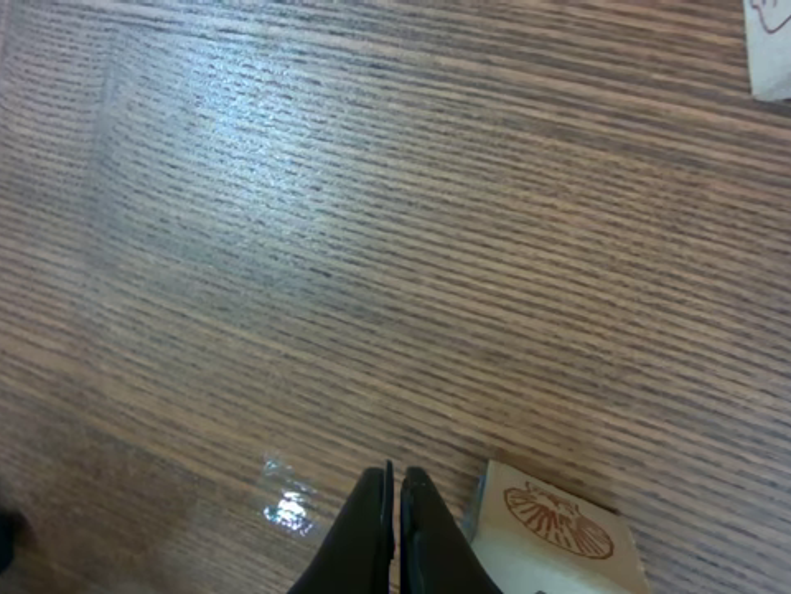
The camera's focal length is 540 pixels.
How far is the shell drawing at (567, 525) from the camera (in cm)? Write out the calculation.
Real size ≈ 2.2 cm
Endpoints: (503, 493), (614, 548)
Size in the image = √((614 − 503)² + (548 − 493)²) = 124 px
Distance = focal length × real size / size in the image = 540 × 2.2 / 124 = 9.6 cm
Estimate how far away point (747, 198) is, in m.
0.099
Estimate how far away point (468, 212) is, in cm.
11.2
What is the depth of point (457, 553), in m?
0.063
